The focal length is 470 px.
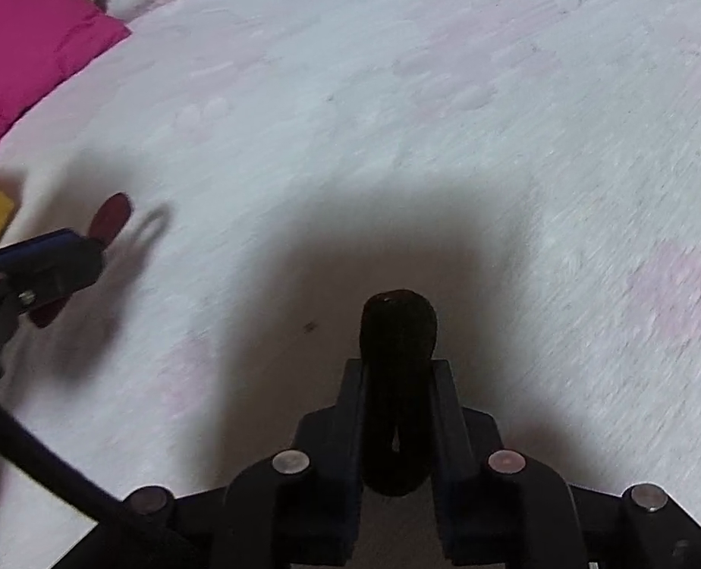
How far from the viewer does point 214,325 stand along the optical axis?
6.79 inches

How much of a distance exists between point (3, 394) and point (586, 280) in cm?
27.0

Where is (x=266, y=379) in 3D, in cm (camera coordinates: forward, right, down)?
(15.3, -2.8, 3.2)

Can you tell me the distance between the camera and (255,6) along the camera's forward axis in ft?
1.072

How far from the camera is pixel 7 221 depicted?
272 mm

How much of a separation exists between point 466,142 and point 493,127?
0.045ft

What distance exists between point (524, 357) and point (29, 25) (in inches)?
22.66

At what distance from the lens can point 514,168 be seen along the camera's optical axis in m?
0.164

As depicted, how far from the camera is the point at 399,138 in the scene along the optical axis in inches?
7.59

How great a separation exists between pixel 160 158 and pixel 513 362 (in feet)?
0.706

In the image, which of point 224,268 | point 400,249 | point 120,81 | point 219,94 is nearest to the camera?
point 400,249

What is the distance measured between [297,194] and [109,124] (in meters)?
0.195

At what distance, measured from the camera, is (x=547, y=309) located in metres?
0.133

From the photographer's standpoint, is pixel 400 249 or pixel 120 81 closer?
pixel 400 249

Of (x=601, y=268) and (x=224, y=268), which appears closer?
(x=601, y=268)

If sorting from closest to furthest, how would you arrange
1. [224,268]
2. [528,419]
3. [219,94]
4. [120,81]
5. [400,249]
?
[528,419], [400,249], [224,268], [219,94], [120,81]

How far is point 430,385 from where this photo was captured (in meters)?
0.105

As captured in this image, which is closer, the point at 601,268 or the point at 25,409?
the point at 601,268

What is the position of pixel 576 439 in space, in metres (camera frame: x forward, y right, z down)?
(0.112, 0.061, 0.044)

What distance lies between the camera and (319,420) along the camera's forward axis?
0.303 ft

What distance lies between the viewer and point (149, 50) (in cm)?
35.2

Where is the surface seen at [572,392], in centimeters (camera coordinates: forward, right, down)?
(11.8, 6.2, 3.2)

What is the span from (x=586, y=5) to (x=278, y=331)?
238mm
